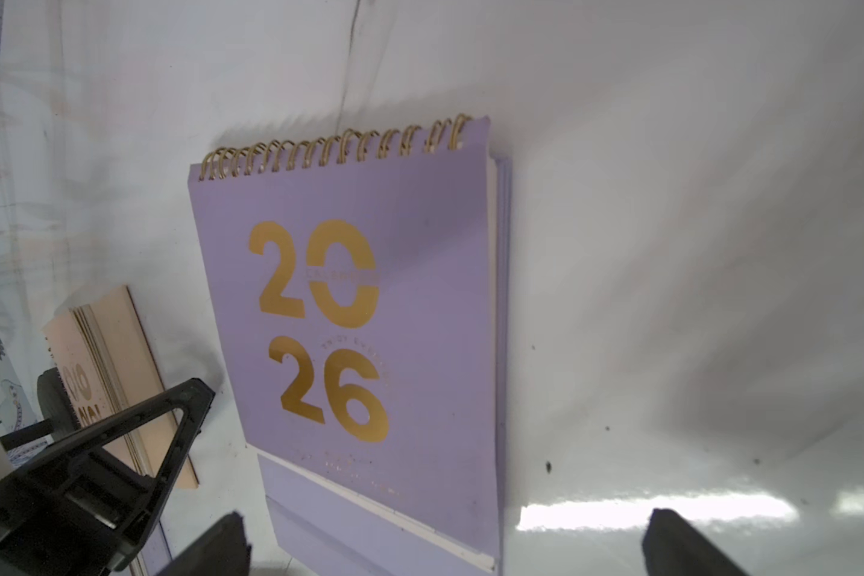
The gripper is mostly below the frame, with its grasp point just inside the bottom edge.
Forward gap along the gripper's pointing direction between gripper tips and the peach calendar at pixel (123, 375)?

About 20.7 centimetres.

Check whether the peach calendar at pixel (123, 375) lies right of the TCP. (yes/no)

No.

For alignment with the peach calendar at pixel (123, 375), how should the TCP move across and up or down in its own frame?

Left by 26.1 centimetres, then down by 10.0 centimetres.

